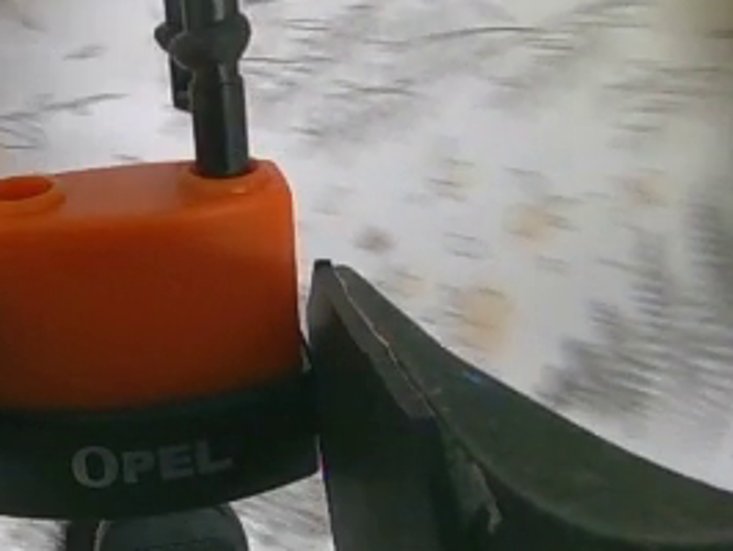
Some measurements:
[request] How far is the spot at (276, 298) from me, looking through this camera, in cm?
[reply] 13.5
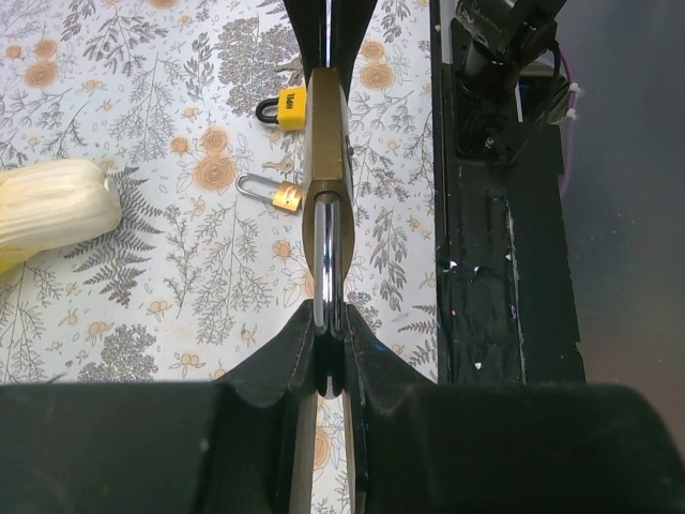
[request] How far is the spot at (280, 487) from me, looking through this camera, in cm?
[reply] 6.6
